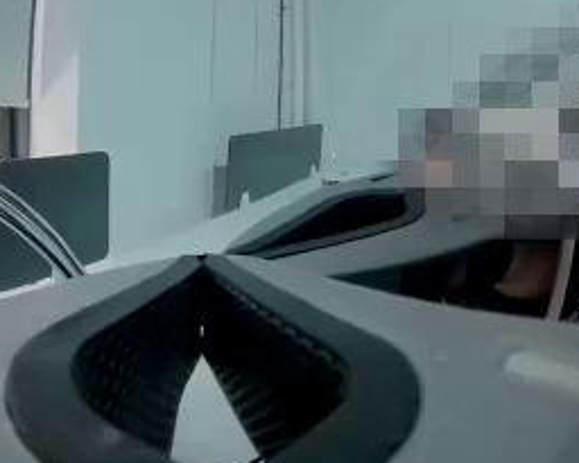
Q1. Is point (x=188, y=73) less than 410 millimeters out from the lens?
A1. No

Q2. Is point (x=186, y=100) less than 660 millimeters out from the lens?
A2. No

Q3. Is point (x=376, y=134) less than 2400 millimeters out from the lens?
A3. Yes

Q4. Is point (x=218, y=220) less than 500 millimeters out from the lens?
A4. No

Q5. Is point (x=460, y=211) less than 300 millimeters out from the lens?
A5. Yes

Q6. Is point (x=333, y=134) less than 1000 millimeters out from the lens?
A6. No

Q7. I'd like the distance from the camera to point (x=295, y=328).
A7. 87 millimeters

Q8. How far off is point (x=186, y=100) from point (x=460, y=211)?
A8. 962 millimeters

